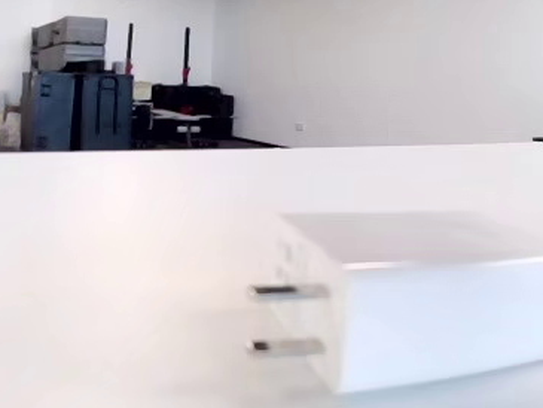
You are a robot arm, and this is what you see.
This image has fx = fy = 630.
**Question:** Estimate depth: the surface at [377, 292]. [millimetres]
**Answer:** approx. 119 mm

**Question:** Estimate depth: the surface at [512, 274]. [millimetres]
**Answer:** approx. 125 mm

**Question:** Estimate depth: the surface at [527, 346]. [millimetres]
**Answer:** approx. 133 mm

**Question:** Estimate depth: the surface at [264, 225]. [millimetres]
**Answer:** approx. 292 mm

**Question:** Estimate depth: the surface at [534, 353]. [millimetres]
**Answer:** approx. 135 mm

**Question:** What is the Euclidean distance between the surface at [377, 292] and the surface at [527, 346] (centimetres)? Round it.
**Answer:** approx. 4 cm

